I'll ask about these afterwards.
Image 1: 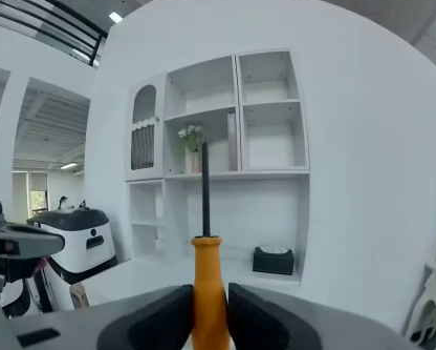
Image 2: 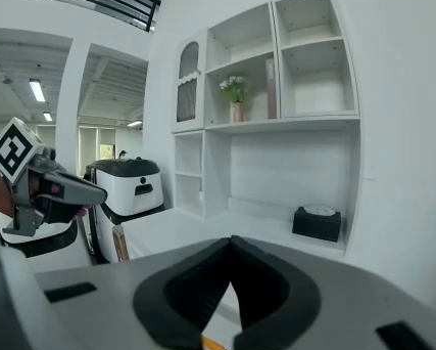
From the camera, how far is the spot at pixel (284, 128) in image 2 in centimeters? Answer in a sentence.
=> Its depth is about 66.1 cm.
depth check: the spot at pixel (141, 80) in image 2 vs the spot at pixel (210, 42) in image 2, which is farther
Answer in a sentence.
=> The spot at pixel (141, 80) in image 2 lies farther out.
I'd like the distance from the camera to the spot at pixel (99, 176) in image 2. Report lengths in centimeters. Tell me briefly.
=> About 103.5 cm.
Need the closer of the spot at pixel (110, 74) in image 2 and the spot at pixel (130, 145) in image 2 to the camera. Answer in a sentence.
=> The spot at pixel (110, 74) in image 2 is closest.
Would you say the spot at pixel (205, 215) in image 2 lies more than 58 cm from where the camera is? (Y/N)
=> Y
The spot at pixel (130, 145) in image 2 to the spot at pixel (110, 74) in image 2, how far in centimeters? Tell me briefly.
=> Just about 399.5 cm.
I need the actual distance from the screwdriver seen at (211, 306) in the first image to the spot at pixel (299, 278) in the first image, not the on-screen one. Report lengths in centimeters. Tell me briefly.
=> Roughly 72.6 cm.
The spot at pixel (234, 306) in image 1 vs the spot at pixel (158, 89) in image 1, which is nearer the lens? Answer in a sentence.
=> The spot at pixel (234, 306) in image 1 is nearer.
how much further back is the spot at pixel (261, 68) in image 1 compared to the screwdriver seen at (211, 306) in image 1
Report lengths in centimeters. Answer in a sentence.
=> I'd say 74.4 cm.
